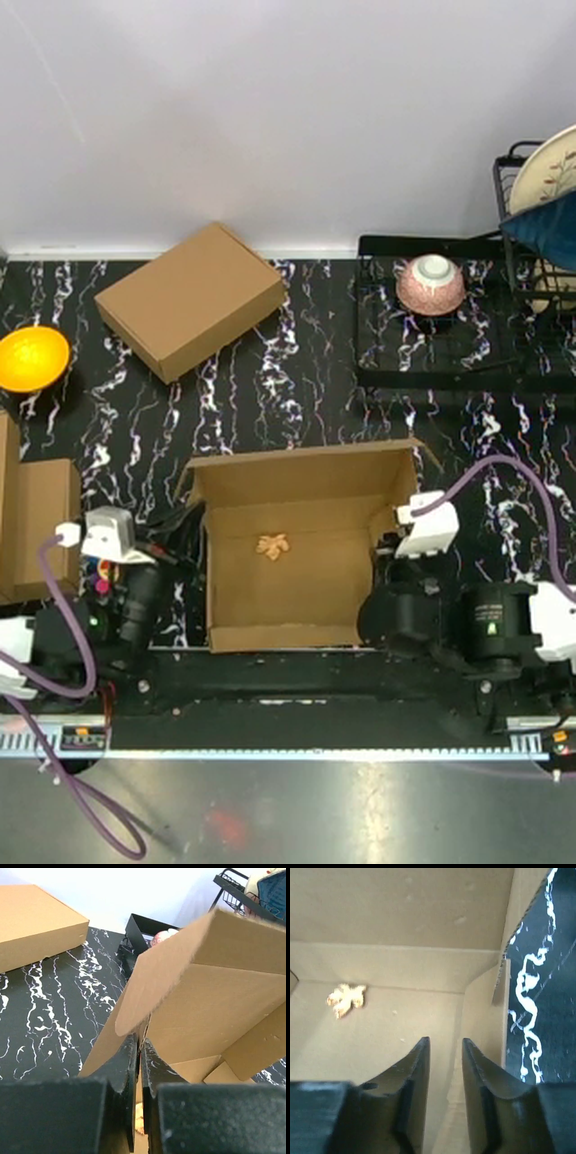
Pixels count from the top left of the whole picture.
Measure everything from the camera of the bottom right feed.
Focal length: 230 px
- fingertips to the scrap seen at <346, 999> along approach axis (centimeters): 10.5
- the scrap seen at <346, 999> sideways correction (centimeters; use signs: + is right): -11.6
